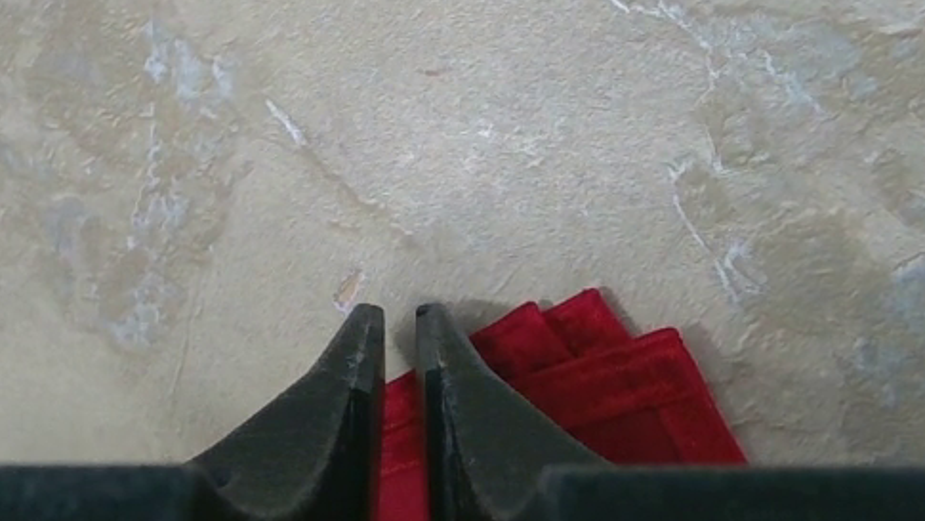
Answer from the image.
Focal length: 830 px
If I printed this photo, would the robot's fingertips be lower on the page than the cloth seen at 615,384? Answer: no
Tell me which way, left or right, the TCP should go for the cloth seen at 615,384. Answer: right
